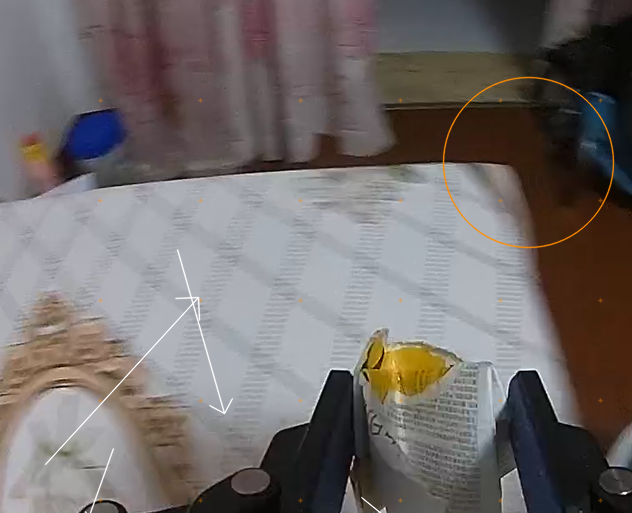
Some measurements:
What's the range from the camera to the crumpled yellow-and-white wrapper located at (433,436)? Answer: 10.0 centimetres
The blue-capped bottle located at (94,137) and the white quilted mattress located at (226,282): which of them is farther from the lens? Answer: the blue-capped bottle
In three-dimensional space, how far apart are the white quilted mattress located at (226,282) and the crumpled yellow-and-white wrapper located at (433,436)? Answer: 33.3 centimetres
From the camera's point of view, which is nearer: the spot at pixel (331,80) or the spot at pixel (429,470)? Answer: the spot at pixel (429,470)
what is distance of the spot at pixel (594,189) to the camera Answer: 104.2 centimetres
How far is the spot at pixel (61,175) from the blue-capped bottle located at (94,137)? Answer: 12.8 centimetres
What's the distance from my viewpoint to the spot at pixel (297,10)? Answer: 92.6 centimetres
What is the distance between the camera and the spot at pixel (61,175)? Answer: 107.9 centimetres
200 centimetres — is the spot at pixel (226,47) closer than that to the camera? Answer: yes
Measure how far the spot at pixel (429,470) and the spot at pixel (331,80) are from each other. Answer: 105.3 centimetres
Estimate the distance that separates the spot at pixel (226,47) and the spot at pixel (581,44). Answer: 80.1 centimetres
